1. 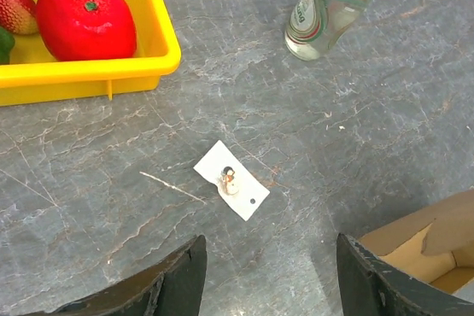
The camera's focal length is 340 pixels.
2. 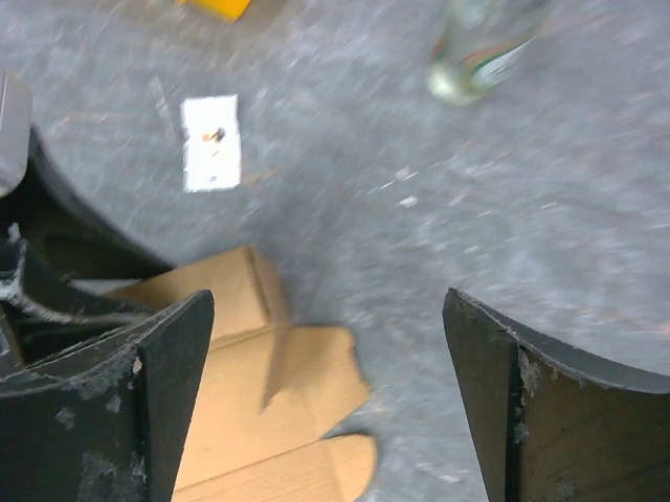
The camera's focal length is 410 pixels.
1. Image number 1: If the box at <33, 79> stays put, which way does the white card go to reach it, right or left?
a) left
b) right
a)
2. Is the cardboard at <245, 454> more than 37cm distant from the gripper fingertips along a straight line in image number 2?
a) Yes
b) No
b)
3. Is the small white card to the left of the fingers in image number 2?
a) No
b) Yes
b)
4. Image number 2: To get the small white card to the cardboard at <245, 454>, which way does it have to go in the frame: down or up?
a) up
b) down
b)
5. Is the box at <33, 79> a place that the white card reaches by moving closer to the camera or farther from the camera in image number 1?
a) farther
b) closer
b)
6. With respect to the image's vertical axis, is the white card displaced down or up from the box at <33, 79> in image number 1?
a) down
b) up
a)
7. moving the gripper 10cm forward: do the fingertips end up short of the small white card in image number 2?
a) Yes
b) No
a)
